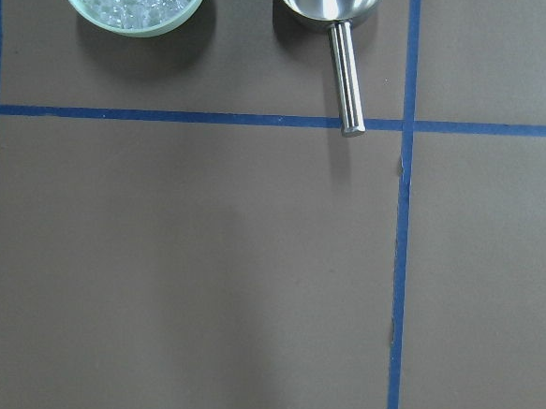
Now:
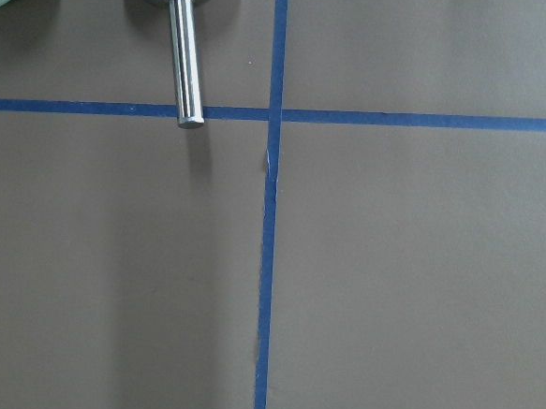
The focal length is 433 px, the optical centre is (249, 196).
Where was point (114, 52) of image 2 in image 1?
[264, 71]
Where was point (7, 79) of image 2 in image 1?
[168, 93]
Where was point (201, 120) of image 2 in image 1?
[363, 129]
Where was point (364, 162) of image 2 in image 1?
[488, 167]
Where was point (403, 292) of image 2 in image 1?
[524, 283]
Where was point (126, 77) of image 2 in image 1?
[275, 92]
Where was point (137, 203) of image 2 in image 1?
[283, 203]
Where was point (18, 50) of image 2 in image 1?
[178, 68]
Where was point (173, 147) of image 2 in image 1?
[316, 153]
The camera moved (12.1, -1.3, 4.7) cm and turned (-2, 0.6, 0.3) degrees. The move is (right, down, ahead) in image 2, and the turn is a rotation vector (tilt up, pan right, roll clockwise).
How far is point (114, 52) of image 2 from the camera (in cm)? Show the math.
Same point in image 1: (264, 71)
Lens distortion: small
With the camera's turn undone = (264, 71) rotated by (2, -0.6, -0.3) degrees = (259, 54)
Shift in x = 259 - 114 = 145 px
Pixels from centre = 259 - 249 = 10 px
Depth = (focal length · move right - pixels from centre · move ahead) / shift = (433 · 12.1 - 10 · 4.7) / 145 = (5239.3 - 47) / 145 = 5192.3 / 145 = 35.8 cm
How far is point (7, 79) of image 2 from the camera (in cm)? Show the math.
Same point in image 1: (168, 93)
Lens distortion: small
With the camera's turn undone = (168, 93) rotated by (2, -0.6, -0.3) degrees = (162, 77)
Shift in x = 162 - 7 = 155 px
Pixels from centre = 162 - 249 = -87 px
Depth = (focal length · move right - pixels from centre · move ahead) / shift = (433 · 12.1 - (-87) · 4.7) / 155 = (5239.3 - (-408.9)) / 155 = 5648.2 / 155 = 36.4 cm
